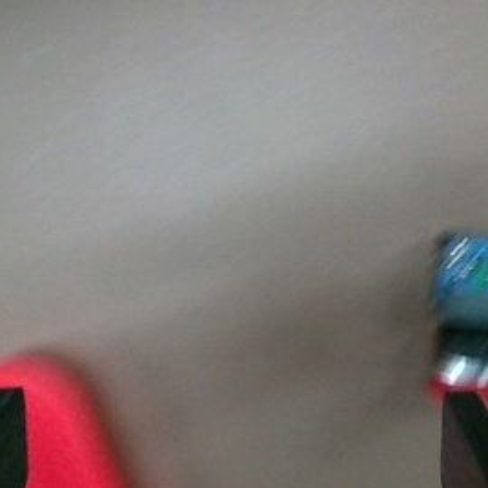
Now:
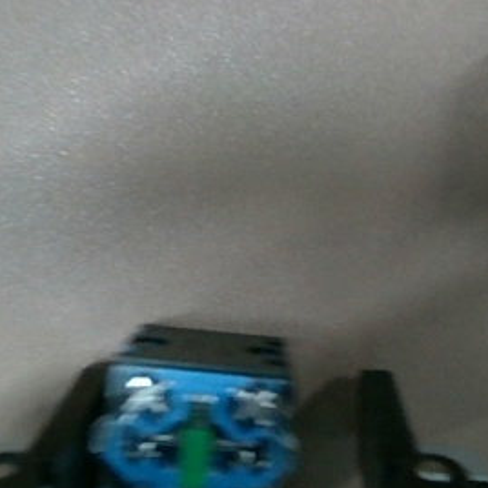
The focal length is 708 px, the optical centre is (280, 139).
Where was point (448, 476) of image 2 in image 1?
on the gripper
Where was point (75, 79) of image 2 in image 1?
[442, 118]
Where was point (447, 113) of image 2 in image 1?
out of view
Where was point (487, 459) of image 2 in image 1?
out of view
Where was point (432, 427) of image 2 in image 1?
out of view
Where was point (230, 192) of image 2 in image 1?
out of view
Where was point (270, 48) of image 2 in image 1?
out of view
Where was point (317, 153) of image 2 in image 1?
out of view
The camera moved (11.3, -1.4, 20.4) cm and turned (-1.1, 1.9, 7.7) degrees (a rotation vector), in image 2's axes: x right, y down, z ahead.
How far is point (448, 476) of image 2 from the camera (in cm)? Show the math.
Same point in image 1: it moves with the camera, so can't triangulate
Depth by eye ≈ 11.2 cm
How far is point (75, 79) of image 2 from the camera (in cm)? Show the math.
Same point in image 1: (442, 118)
Lens distortion: small
With the camera's turn undone = (442, 118) rotated by (1.1, -1.9, -7.7) degrees = (413, 85)
Disparity in x = 413 − 75 = 338 px
Pixels from centre = 413 − 280 = 133 px
Depth = (focal length × move right − pixels from centre × move ahead) ÷ disparity = (708 × 11.3 − 133 × 20.4) ÷ 338 = (8000.4 − 2713.2) ÷ 338 = 5287.2 ÷ 338 = 15.6 cm
